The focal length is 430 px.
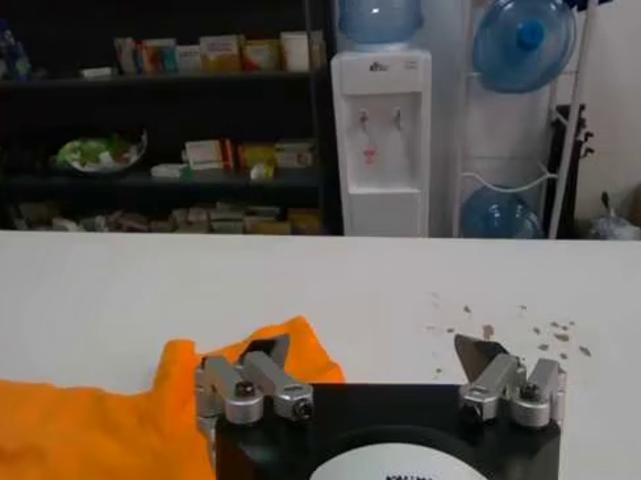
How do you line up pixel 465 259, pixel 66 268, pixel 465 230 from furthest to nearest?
pixel 465 230, pixel 66 268, pixel 465 259

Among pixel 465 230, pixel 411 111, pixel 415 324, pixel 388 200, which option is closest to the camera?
pixel 415 324

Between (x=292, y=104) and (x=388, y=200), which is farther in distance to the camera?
(x=292, y=104)

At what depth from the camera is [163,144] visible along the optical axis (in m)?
1.910

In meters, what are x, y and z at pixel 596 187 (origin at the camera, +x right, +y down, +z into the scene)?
(1.114, -0.212, 1.649)

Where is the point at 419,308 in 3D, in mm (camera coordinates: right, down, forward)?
(86, 59, 369)

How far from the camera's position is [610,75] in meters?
1.456

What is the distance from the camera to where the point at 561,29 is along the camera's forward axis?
1.088m

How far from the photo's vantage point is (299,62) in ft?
4.687

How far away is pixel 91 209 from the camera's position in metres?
2.151

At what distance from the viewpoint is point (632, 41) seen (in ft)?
4.574

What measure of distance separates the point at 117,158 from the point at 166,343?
166.3cm

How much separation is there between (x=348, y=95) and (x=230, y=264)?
983mm

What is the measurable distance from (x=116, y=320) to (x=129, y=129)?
1.724 metres

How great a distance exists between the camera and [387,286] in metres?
0.401

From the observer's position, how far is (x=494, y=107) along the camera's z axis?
1.601 metres

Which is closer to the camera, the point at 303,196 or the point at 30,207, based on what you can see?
the point at 303,196

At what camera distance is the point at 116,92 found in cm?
184.0

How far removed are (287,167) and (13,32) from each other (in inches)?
48.33

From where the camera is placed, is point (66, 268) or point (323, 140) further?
point (323, 140)

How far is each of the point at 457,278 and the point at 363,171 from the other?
1090 mm

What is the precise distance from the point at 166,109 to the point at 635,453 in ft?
6.265

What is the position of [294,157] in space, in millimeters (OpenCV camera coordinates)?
(-101, -328, 1721)
